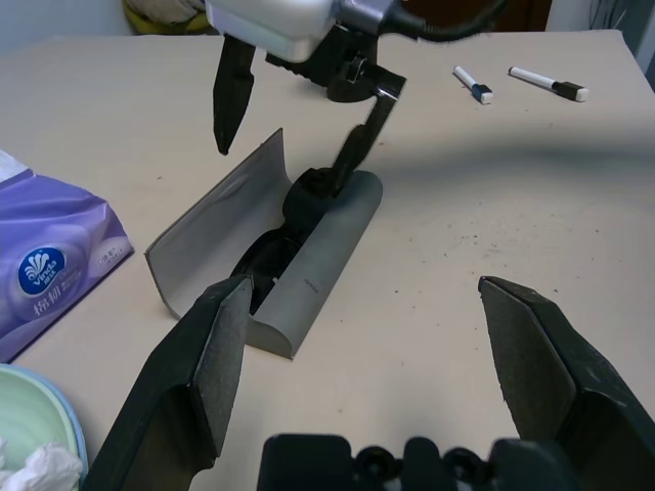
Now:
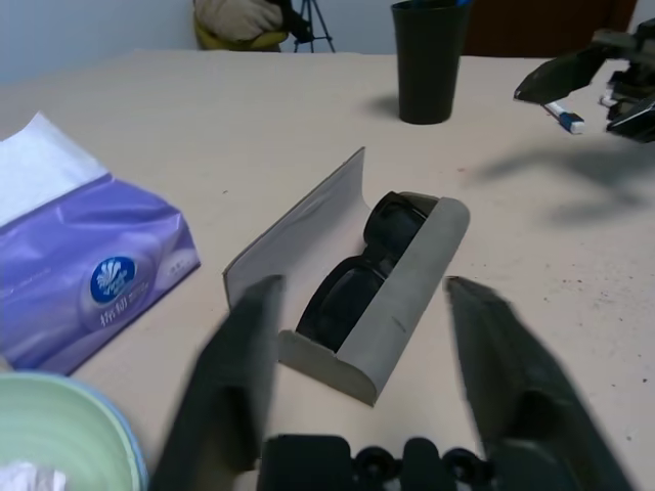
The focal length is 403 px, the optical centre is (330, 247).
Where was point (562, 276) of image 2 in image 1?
[461, 233]
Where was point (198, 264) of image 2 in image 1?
[131, 251]
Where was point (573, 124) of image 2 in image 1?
[483, 95]
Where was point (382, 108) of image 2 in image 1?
[310, 89]
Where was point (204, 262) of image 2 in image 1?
[136, 249]
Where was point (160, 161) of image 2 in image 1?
[90, 153]
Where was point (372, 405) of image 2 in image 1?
[290, 358]
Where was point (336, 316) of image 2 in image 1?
[255, 284]
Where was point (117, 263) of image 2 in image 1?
[44, 254]
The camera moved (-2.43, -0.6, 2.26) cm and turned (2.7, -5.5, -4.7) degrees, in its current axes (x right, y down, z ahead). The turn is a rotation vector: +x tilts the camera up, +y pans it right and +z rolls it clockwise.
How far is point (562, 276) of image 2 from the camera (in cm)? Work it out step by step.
Same point in image 1: (461, 233)
Lens distortion: small
Without the rotation = (461, 233) rotated by (-2.7, 5.5, 4.7) degrees = (505, 265)
Parallax in x = 505 − 562 = -57 px
Pixels from centre = 505 − 330 = 175 px
Depth = (focal length × move right − pixels from centre × move ahead) / parallax = (403 × (-2.43) − 175 × 2.26) / (-57) = (-979.29 − 395.5) / (-57) = -1374.79 / (-57) = 24.1 cm
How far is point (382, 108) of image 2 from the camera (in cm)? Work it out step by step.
Same point in image 1: (310, 89)
Lens distortion: small
Without the rotation = (310, 89) rotated by (-2.7, 5.5, 4.7) degrees = (361, 111)
Parallax in x = 361 − 382 = -21 px
Pixels from centre = 361 − 330 = 31 px
Depth = (focal length × move right − pixels from centre × move ahead) / parallax = (403 × (-2.43) − 31 × 2.26) / (-21) = (-979.29 − 70.06) / (-21) = -1049.35 / (-21) = 50.0 cm
